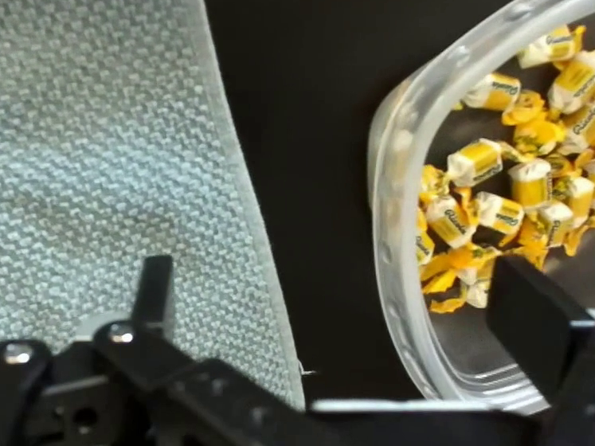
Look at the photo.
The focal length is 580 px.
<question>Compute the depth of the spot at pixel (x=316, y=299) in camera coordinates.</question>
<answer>I'd estimate 0.255 metres.</answer>
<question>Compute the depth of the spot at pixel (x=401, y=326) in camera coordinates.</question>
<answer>I'd estimate 0.214 metres.</answer>
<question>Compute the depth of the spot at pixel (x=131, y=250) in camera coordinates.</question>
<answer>I'd estimate 0.208 metres.</answer>
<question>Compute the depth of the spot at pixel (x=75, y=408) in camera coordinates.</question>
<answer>I'd estimate 0.109 metres.</answer>
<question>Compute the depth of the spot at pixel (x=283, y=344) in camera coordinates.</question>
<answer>I'd estimate 0.254 metres.</answer>
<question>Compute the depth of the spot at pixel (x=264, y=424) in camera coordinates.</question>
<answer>I'd estimate 0.084 metres.</answer>
